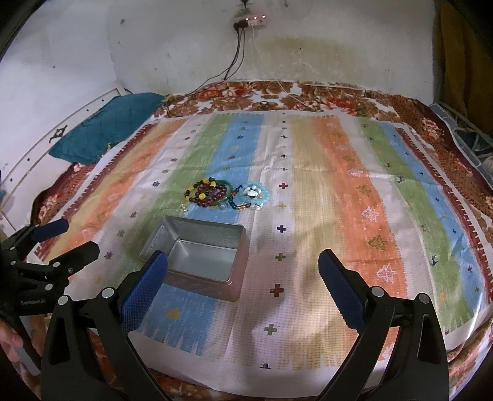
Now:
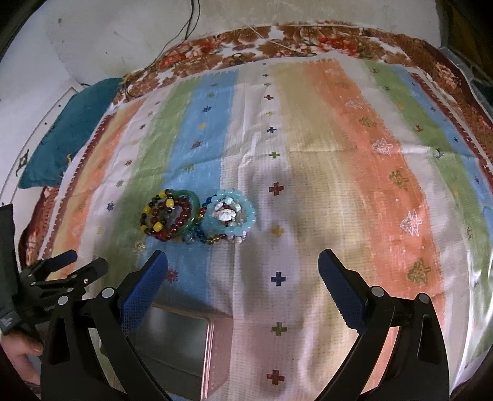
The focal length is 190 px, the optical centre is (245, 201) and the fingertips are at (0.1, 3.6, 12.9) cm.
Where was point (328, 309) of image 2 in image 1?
[312, 251]
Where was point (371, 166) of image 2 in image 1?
[344, 181]
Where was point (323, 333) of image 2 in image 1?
[309, 264]
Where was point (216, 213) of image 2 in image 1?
[245, 192]
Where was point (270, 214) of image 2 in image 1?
[279, 197]
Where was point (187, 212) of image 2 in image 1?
[224, 191]
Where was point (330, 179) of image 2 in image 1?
[317, 184]
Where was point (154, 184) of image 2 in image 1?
[197, 175]
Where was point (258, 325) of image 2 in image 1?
[266, 255]
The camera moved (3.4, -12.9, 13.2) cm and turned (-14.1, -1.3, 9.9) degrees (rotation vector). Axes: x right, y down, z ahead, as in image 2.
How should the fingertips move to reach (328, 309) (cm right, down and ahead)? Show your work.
Match in image 1: (312, 251)
Lens distortion: too large to triangulate
Depth by eye ~ 16.4 cm
Right of the camera ~ 8.7 cm
Down from the camera ~ 11.5 cm
Offset = (right, down, depth) - fingertips = (8.7, 11.5, 16.4) - (0.1, 3.6, 12.9) = (8.6, 7.9, 3.5) cm
Would closing now pinch that exact spot? no
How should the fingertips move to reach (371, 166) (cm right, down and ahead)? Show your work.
Match in image 1: (344, 181)
Lens distortion: noticeable, but triangulation still works here
Corrected for the turn = (344, 181) rotated by (14.1, 1.3, -9.9) degrees = (347, 112)
Parallax in y = 112 - 166 = -54 px
Pixels from centre = 112 - 201 = -89 px
Depth = (focal length * move down - pixels from centre * move ahead) / parallax = (190 * (-12.9) - (-89) * 13.2) / (-54) = (-2451 - (-1174.8)) / (-54) = -1276.2 / (-54) = 23.6 cm
Right of the camera ~ 18.7 cm
Down from the camera ~ -5.3 cm
Offset = (right, down, depth) - fingertips = (18.7, -5.3, 23.6) - (0.1, 3.6, 12.9) = (18.6, -8.9, 10.7) cm
Would closing now pinch that exact spot? no
